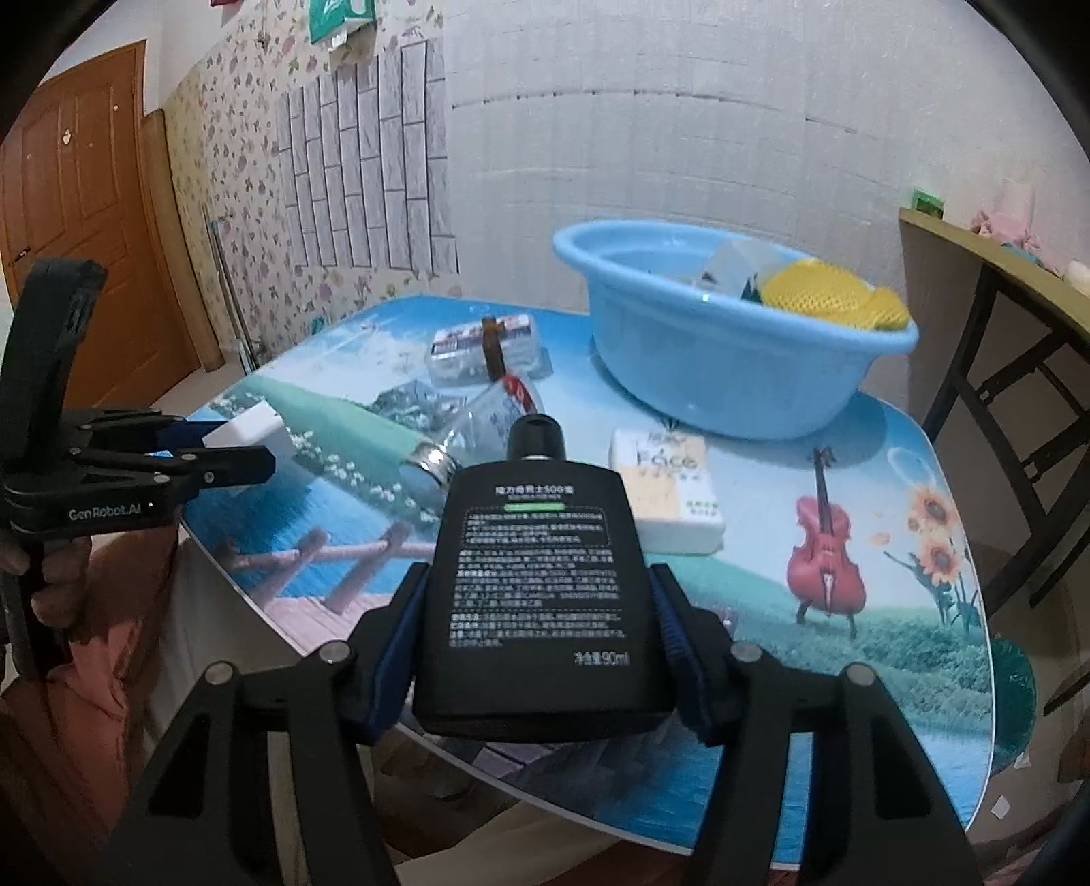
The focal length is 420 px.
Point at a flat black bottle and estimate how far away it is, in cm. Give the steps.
Pixel: (539, 587)
Edges: (428, 578), (650, 583)
Size in the image = √((650 − 428)² + (583 − 578)²) = 222 px
Actual size ≈ 5.9 cm
Depth = focal length × actual size / size in the image = 420 × 5.9 / 222 = 11.2 cm
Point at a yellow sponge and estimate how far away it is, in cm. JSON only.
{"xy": [832, 294], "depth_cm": 17.0}
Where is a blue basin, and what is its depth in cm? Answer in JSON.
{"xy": [723, 362], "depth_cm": 18.8}
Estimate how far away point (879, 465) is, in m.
0.216
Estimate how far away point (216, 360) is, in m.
1.642
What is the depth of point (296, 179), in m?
0.868
